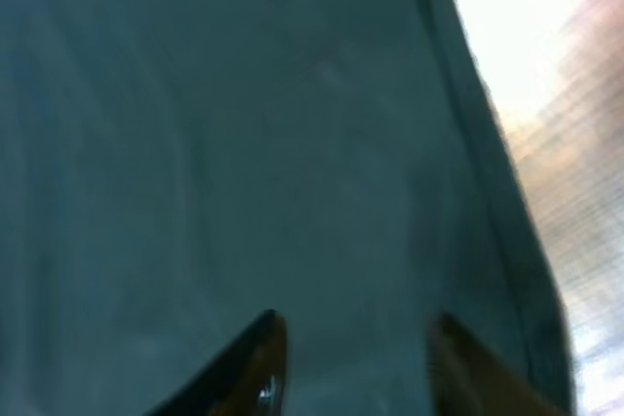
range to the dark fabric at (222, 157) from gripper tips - 100 millimetres
